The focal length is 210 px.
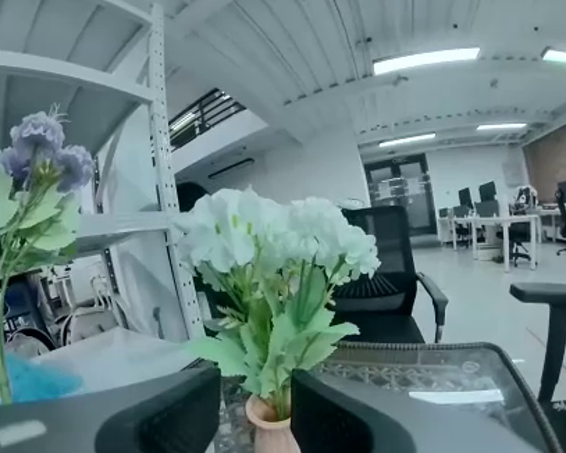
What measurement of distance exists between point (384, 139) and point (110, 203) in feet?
15.32

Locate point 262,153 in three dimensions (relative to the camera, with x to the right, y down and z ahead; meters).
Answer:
(-0.420, -1.553, 4.457)

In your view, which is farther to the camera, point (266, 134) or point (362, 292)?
point (266, 134)

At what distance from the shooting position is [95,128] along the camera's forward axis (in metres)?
0.60

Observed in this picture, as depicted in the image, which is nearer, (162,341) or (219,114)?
(162,341)

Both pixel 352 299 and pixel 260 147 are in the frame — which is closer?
pixel 352 299

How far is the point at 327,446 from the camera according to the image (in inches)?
2.16

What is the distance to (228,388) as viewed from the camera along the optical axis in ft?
0.99

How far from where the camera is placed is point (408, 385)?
24.8cm

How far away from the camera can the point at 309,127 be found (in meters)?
3.92

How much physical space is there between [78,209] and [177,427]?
17.8cm

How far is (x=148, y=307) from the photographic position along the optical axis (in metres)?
0.79

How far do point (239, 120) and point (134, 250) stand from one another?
3.33 m

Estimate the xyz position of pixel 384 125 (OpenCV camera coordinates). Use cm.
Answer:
(203.2, -206.8, 403.4)

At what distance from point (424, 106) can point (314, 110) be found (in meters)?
1.94

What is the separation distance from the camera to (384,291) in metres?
0.90

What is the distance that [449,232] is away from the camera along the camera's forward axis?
4.21 metres

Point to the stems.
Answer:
[278, 367]
